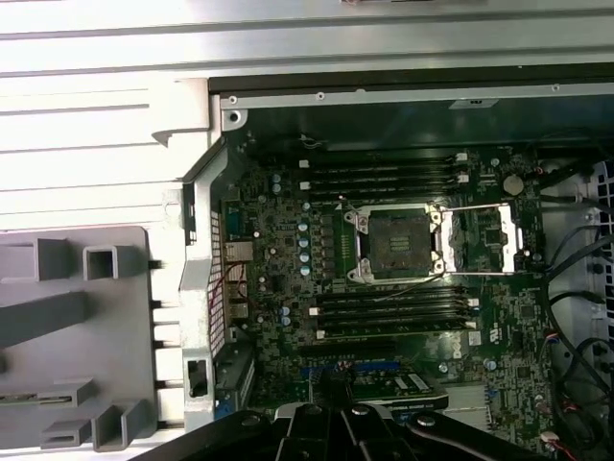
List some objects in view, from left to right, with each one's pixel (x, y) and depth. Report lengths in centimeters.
gray plastic tray: [77, 356]; 36.9 cm
green motherboard: [417, 274]; 36.2 cm
black cable: [546, 181]; 38.0 cm
black cable: [565, 200]; 38.3 cm
black cable: [581, 348]; 35.8 cm
black cable: [584, 132]; 33.8 cm
black cable: [588, 296]; 37.5 cm
black cable: [589, 250]; 31.1 cm
black cable: [596, 434]; 35.2 cm

